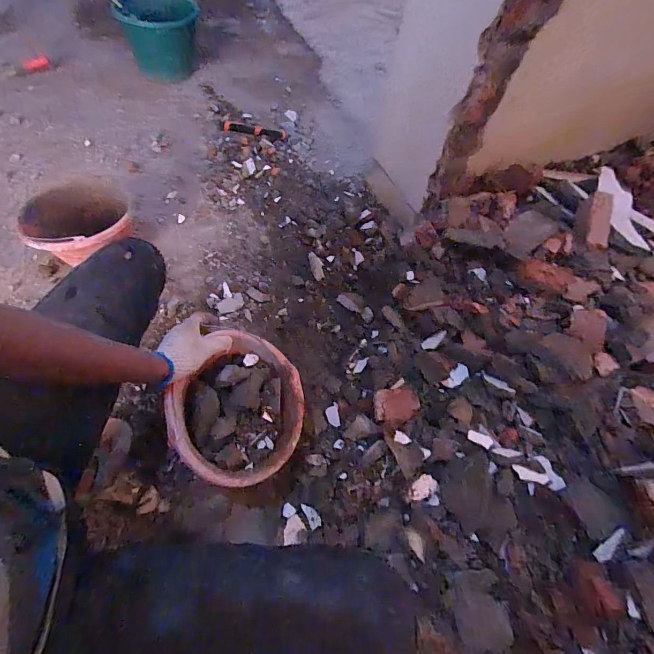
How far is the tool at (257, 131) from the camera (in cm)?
124.2
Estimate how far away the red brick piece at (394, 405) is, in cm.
74.7
